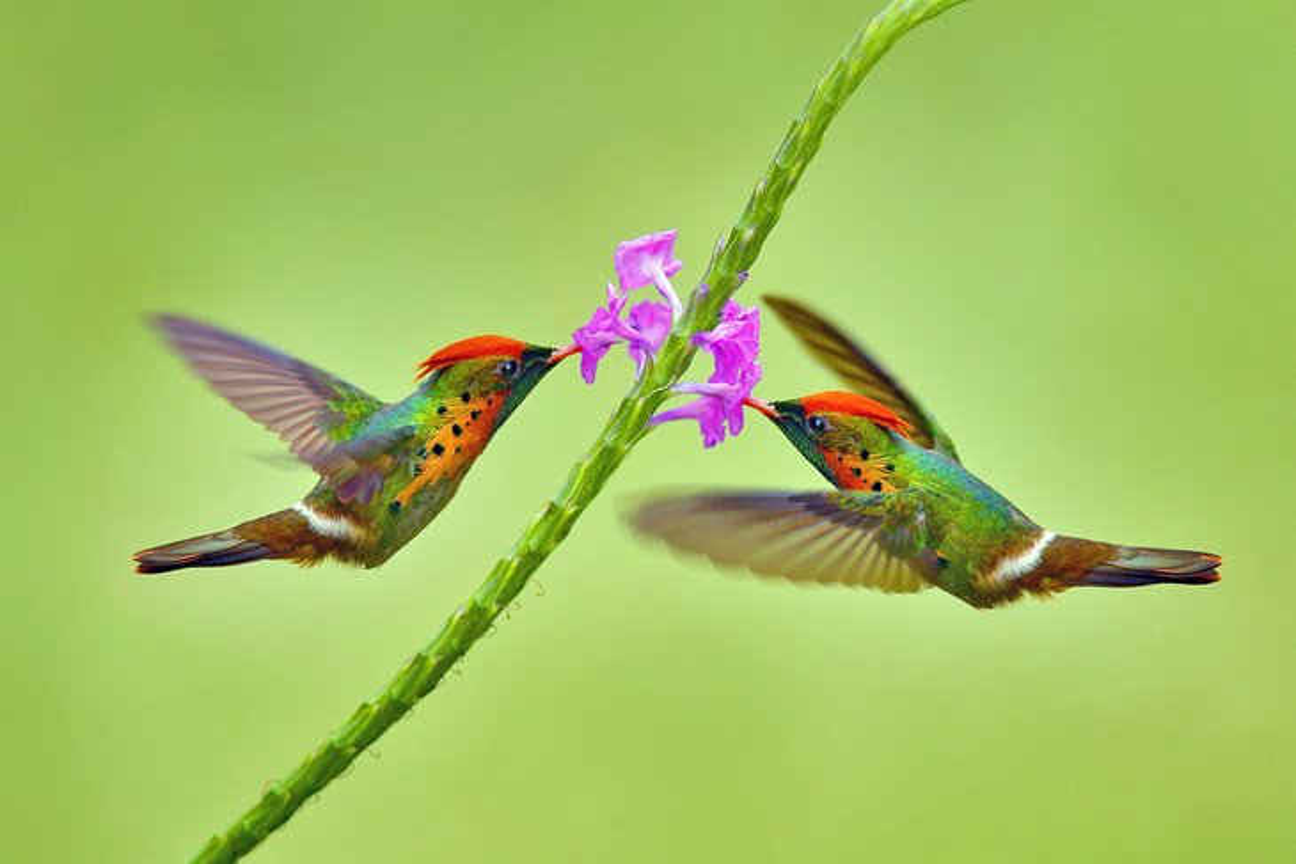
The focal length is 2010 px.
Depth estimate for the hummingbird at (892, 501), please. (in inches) approx. 10.5 inches
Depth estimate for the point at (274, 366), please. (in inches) approx. 10.5 inches
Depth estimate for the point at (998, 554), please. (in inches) approx. 11.1 inches
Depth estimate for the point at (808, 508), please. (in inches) approx. 9.9 inches
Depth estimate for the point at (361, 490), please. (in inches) approx. 9.7 inches
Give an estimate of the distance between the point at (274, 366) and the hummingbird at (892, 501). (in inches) approx. 3.3 inches
